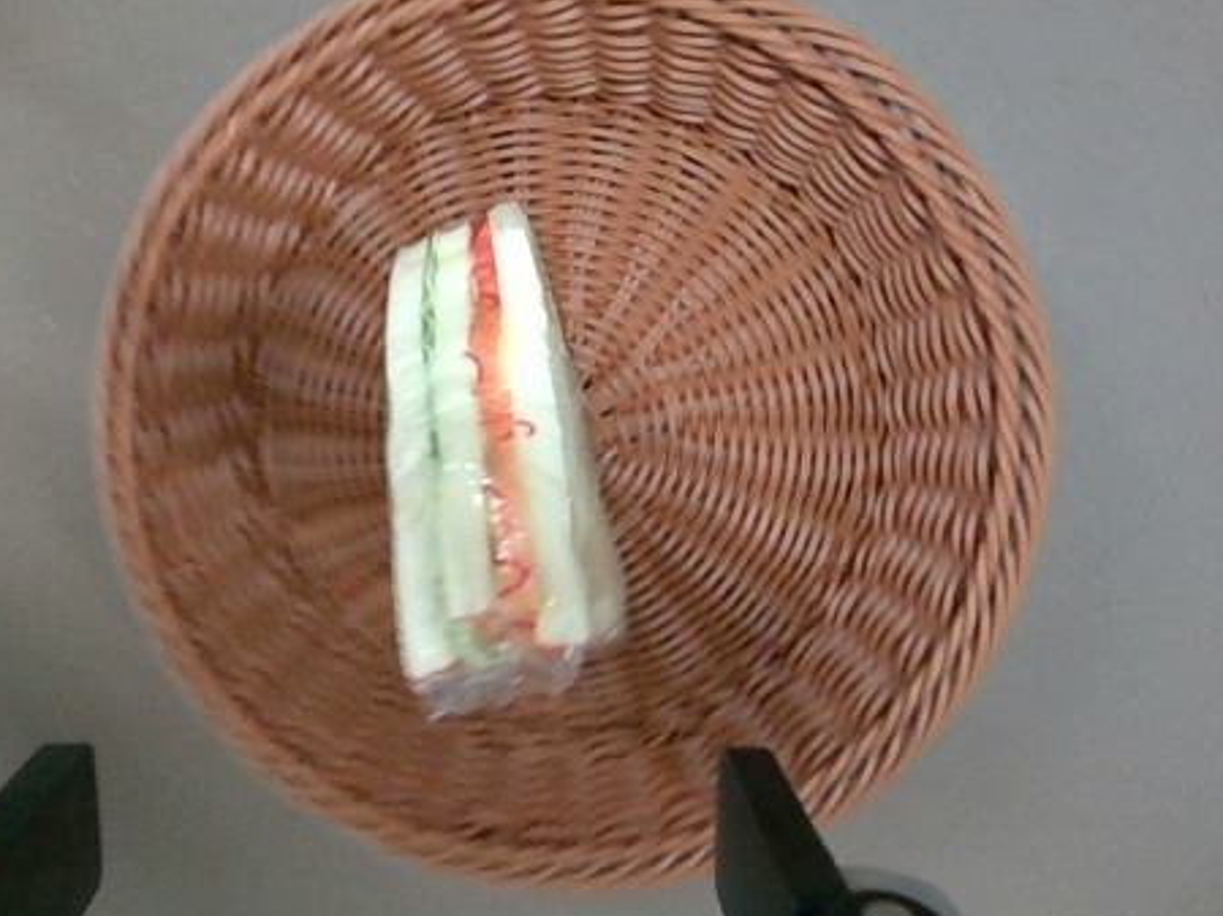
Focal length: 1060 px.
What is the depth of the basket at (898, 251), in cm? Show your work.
Actual size: about 29.2 cm
Opposite edges: (130, 588), (1015, 245)
Size in pixels = sqrt((1015 - 130)^2 + (588 - 245)^2) = 949 px
Depth = focal length * actual size / size in pixels = 1060 * 29.2 / 949 = 32.6 cm
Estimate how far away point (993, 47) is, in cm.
34.1
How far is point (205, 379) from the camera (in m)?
0.37
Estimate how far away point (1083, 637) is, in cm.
36.4
